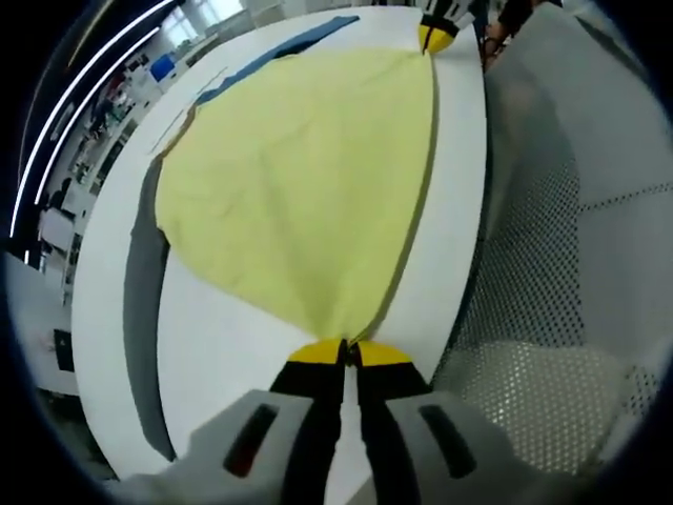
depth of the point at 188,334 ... 15 cm.
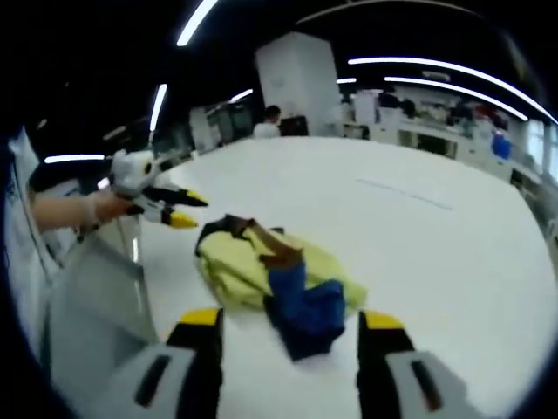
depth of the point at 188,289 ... 25 cm.
